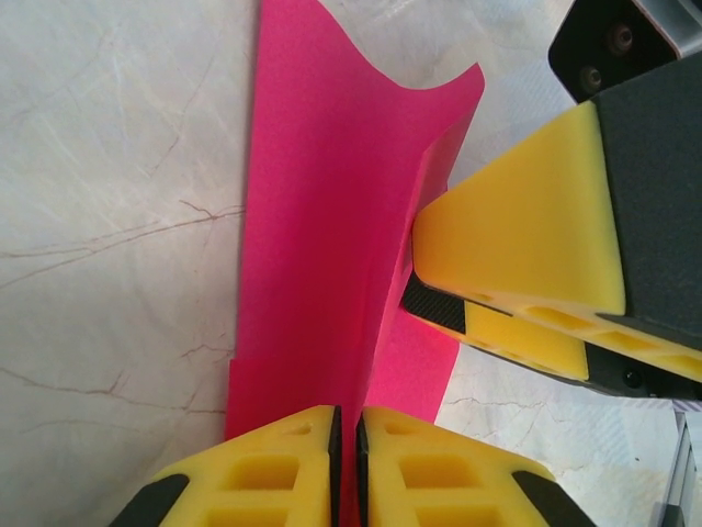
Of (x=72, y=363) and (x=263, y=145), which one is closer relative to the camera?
(x=72, y=363)

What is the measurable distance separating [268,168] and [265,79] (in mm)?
24

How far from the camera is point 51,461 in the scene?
0.07 meters

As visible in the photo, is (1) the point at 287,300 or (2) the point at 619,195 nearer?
(2) the point at 619,195

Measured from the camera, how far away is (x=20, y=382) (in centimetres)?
6.5

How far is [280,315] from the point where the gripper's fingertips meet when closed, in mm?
30

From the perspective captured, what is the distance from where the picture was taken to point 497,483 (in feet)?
0.20

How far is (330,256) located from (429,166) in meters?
0.06

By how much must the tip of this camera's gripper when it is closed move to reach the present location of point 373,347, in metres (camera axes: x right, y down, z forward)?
(0.007, -0.012, 0.028)

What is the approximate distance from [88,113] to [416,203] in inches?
3.90

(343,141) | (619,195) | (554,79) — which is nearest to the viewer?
(619,195)

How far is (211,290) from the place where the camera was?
0.09 m

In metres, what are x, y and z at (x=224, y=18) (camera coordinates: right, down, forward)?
(-0.029, -0.060, 0.104)

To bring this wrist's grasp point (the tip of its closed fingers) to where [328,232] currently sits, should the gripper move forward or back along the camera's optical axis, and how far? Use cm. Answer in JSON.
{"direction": "forward", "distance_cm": 2.5}

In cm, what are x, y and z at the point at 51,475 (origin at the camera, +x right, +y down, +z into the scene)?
(-4.5, 3.3, 6.6)

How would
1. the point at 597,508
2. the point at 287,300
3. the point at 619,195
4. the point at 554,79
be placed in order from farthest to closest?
the point at 554,79 > the point at 597,508 > the point at 287,300 > the point at 619,195

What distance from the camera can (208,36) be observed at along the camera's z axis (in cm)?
10.0

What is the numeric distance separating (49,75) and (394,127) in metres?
0.10

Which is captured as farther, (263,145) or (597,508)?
(597,508)

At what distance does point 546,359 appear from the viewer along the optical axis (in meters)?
0.13

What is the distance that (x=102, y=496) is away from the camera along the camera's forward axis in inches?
2.77

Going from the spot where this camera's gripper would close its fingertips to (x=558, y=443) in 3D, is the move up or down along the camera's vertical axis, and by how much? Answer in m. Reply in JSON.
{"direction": "down", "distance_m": 0.058}

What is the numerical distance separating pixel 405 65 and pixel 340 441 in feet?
0.46

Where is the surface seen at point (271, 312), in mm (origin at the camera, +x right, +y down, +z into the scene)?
(-17, 11, 101)

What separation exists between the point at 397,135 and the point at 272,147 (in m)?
0.06

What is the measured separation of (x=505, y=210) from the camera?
0.08m

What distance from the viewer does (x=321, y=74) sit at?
124mm
